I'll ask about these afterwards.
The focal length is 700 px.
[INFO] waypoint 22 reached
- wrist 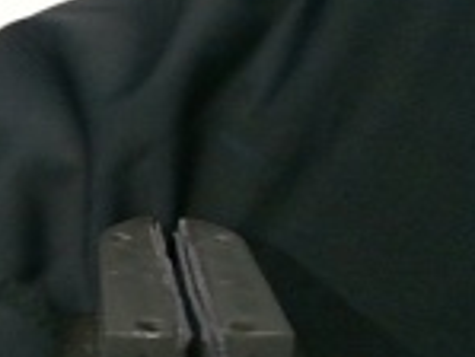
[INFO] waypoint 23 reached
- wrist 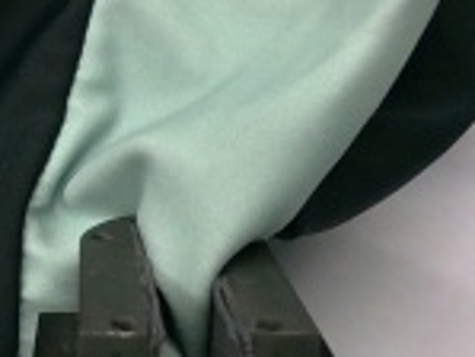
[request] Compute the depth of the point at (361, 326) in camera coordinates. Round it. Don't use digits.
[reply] fifteen centimetres
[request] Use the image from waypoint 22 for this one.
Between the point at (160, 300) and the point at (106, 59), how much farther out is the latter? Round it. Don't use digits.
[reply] five centimetres
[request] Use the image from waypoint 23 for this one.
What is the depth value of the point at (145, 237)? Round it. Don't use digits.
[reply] ten centimetres
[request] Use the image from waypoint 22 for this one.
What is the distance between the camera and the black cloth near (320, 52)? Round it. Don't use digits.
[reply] thirteen centimetres
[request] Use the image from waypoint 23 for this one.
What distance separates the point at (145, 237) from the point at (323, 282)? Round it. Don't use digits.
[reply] six centimetres
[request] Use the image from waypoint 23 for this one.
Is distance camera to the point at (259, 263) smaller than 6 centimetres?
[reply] no
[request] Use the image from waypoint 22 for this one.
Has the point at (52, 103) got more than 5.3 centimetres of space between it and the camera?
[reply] yes
